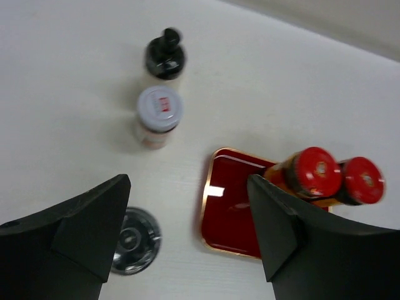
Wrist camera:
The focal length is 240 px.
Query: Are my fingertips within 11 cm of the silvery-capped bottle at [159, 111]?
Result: No
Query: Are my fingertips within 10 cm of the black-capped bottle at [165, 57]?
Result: No
